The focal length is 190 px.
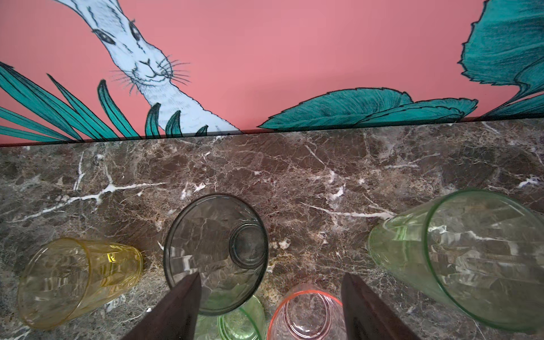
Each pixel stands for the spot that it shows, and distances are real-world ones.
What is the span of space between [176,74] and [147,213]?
0.207m

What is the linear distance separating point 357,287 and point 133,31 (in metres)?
0.275

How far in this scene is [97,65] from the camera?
0.229 meters

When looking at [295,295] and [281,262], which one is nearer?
[295,295]

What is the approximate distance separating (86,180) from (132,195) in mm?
100

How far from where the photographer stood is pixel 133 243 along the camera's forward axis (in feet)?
0.986

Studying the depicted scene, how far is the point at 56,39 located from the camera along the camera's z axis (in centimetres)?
20.1

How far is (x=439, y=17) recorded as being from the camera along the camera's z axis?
0.595ft

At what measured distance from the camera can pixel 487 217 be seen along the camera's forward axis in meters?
0.145

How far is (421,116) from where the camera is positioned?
1.020 ft

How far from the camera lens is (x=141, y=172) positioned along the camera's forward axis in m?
0.333

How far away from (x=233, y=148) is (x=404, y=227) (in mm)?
255

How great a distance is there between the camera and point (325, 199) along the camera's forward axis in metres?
0.287

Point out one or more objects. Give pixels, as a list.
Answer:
- tall green tumbler (459, 258)

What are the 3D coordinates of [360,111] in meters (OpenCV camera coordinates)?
(0.143, -0.095, 0.302)

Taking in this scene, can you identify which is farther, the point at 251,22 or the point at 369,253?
the point at 369,253

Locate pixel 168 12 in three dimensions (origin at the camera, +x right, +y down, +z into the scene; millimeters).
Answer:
(-94, -143, 179)
